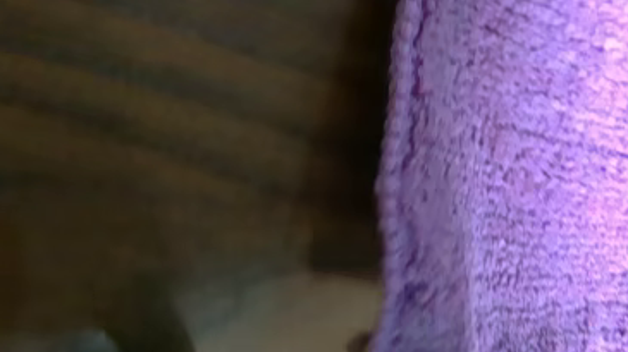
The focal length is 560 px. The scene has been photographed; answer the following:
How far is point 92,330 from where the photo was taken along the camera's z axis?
0.08m

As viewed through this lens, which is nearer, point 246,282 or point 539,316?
point 246,282

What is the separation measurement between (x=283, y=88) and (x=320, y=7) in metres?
0.01

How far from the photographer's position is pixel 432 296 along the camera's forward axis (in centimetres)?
9.4

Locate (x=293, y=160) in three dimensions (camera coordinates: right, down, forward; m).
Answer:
(-0.003, -0.002, 0.091)

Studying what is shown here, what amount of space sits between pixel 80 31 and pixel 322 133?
39 mm

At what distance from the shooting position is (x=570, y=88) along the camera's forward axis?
11.2cm

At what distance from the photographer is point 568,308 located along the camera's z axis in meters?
0.13

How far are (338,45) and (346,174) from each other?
0.02 meters

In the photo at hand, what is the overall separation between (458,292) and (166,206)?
2.17 inches

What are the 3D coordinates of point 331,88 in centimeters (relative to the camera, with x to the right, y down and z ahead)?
(0.3, -1.4, 9.0)

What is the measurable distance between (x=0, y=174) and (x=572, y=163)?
0.350 ft

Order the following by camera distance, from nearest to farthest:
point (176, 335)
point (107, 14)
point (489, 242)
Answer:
point (107, 14) < point (176, 335) < point (489, 242)

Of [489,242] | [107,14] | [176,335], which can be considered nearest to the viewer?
[107,14]

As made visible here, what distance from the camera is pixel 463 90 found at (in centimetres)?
9.9

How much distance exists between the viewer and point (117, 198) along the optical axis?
0.08m

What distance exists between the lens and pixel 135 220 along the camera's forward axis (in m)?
0.08

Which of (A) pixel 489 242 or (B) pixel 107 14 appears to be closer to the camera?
(B) pixel 107 14

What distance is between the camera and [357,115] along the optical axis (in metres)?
0.09

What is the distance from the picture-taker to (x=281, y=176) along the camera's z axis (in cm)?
9.1

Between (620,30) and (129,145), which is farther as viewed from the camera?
(620,30)

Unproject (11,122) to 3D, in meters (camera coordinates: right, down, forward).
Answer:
(-0.038, -0.007, 0.070)
